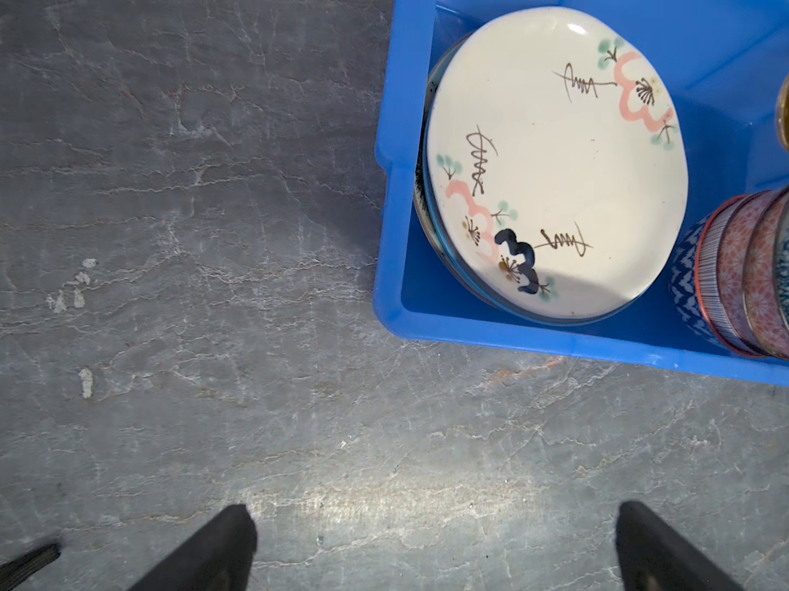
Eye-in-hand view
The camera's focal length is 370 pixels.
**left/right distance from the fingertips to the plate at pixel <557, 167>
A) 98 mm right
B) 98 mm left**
A) 98 mm right

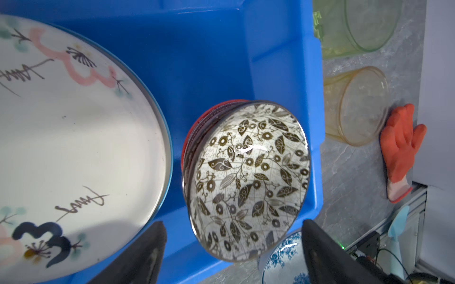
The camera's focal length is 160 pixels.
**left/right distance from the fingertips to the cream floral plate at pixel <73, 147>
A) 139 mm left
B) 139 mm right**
A) 139 mm left

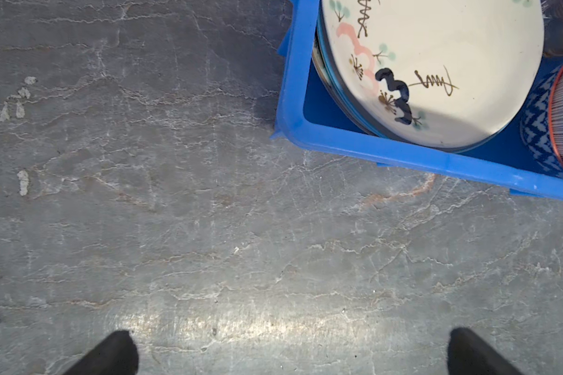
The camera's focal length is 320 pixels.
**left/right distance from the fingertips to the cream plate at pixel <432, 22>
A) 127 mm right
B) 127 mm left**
A) 127 mm right

